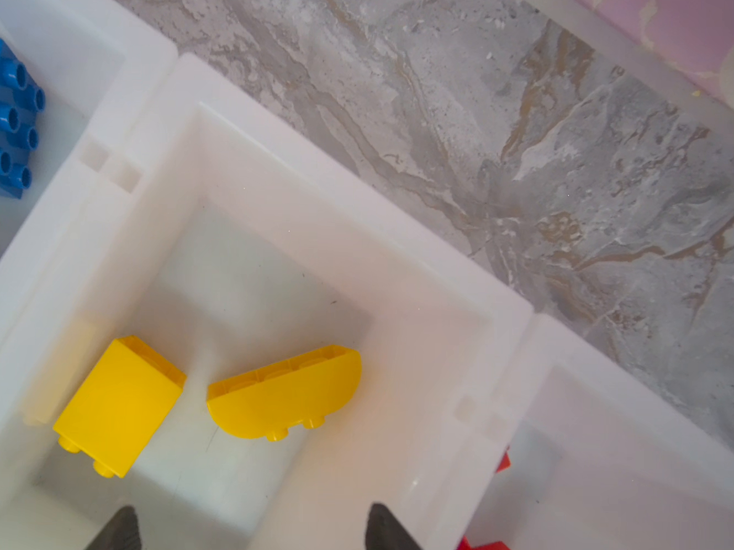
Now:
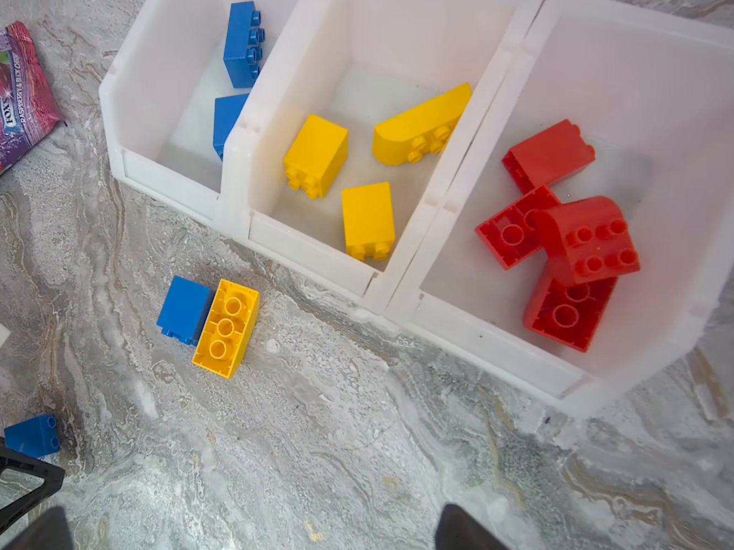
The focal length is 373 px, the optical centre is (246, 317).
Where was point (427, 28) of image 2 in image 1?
[332, 246]
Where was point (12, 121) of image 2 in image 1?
out of view
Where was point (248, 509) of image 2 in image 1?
out of view
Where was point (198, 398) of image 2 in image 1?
out of view
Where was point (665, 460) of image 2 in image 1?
out of view
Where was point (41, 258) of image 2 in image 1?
out of view
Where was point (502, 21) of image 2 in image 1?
[455, 310]
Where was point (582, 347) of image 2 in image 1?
out of view
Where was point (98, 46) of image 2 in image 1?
out of view
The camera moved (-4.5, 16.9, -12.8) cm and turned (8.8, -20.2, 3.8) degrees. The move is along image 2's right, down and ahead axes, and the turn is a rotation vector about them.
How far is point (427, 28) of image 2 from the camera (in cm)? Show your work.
Same point in image 1: (332, 246)
Lens distortion: small, but non-square pixels can throw off triangulation
Depth: about 24.5 cm
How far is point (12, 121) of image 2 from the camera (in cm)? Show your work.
Same point in image 1: out of view, so can't triangulate
Depth: about 35.6 cm
